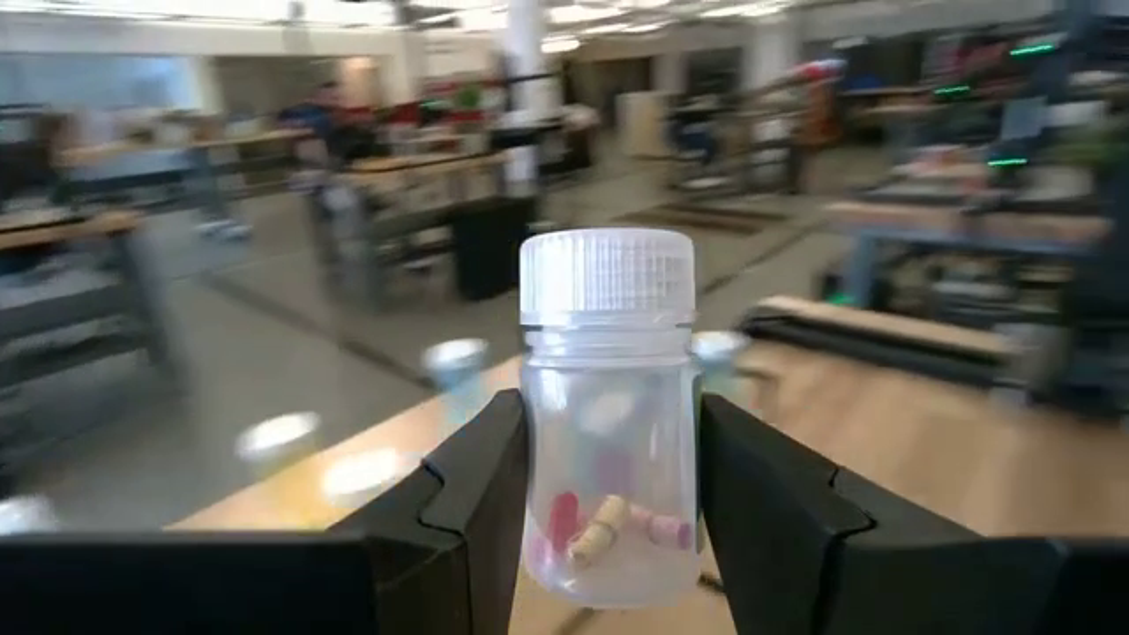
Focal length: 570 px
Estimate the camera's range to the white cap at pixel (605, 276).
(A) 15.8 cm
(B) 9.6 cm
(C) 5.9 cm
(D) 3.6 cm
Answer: (B) 9.6 cm
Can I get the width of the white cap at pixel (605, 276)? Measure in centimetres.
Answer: 1.6 cm
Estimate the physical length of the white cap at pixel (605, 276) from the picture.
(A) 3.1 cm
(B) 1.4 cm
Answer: (A) 3.1 cm
